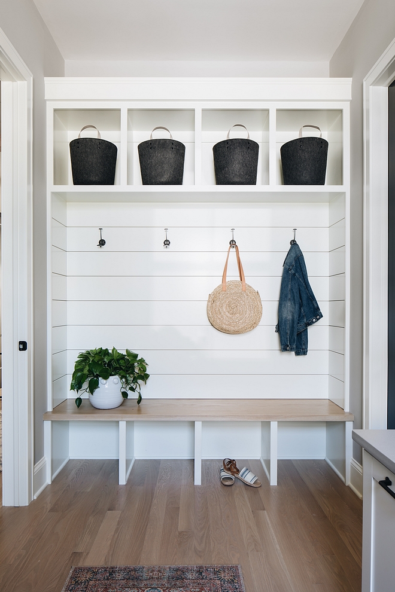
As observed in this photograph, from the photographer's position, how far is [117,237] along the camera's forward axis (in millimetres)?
2840

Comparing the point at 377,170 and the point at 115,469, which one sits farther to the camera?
the point at 115,469

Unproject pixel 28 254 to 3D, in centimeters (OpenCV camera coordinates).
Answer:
(-90, -22, 223)

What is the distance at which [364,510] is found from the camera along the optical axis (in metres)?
1.22

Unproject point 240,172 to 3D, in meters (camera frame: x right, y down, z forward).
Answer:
(0.26, -0.74, 2.50)

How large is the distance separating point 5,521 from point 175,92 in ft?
8.24

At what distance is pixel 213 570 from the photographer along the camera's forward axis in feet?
5.53

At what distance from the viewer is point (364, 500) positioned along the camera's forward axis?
3.94 ft

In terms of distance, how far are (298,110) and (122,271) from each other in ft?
4.96

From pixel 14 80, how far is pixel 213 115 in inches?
44.9

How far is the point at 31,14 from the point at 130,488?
8.88 feet

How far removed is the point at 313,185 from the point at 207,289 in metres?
0.94

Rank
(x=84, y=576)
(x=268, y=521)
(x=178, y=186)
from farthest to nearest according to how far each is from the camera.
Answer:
(x=178, y=186), (x=268, y=521), (x=84, y=576)

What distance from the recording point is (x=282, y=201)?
2797mm

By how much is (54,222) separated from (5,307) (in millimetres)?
662

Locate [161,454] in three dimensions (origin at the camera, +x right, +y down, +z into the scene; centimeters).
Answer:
(-24, 108, 286)

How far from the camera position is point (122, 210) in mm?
2832

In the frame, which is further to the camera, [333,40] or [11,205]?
[333,40]

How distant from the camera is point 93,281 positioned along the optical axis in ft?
9.33

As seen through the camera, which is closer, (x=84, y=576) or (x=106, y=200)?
(x=84, y=576)

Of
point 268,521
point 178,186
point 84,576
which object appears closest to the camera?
point 84,576

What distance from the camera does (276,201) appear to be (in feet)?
9.11

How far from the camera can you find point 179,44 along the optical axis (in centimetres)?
267
